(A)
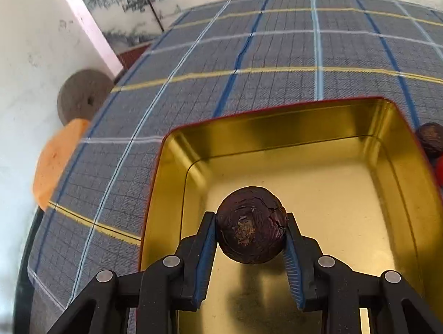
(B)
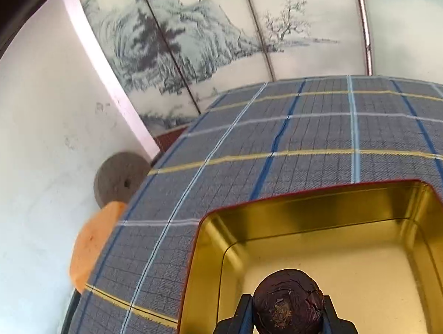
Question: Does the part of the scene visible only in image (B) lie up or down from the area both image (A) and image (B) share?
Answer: Up

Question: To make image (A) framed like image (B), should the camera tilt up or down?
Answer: Up

